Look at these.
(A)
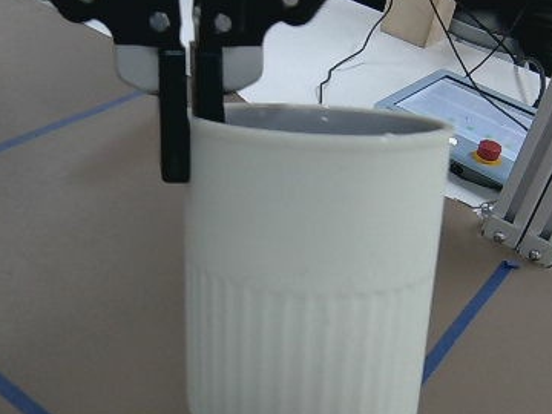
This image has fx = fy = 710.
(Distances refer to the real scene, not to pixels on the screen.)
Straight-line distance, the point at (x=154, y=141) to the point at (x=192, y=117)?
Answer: 44.4 centimeters
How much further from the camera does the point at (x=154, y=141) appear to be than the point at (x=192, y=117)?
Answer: 43.4 centimeters
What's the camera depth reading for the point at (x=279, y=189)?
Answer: 22.0 centimeters
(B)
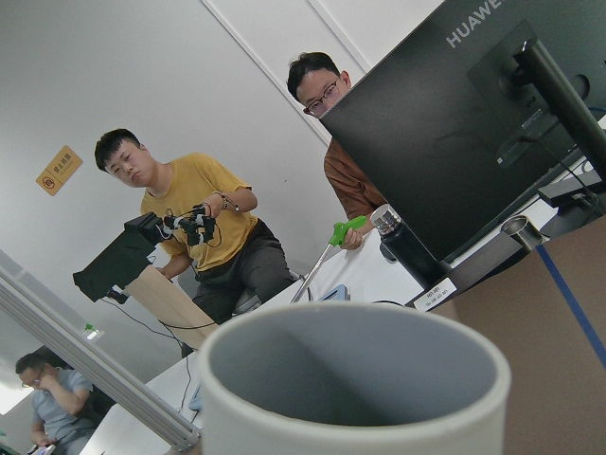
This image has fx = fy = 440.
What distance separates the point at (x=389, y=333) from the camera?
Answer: 15.1 centimeters
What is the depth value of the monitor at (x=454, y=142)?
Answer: 67.9 centimeters
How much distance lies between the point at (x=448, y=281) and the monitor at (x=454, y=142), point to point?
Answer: 26.1 centimeters
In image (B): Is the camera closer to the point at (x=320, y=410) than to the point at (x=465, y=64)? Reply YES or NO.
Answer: YES
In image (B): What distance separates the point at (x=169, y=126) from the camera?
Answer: 266.4 centimeters
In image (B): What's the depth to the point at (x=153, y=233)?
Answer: 150.6 centimeters
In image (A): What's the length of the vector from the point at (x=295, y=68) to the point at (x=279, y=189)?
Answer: 91.6 centimeters
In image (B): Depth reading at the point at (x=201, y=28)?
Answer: 240.1 centimeters
